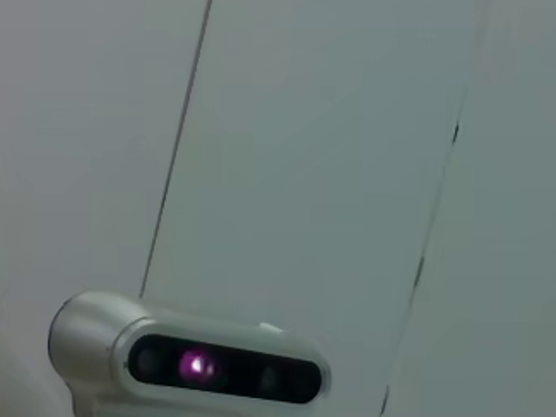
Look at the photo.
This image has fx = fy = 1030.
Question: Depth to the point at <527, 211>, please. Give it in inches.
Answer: 47 in.

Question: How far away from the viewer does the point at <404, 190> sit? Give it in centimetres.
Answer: 121 cm.

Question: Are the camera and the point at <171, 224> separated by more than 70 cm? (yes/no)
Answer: Yes.

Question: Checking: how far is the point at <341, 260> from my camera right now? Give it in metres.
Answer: 1.23 m.

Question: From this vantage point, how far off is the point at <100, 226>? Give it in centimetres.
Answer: 129 cm.

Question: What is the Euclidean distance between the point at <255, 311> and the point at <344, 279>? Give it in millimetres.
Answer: 117 mm.

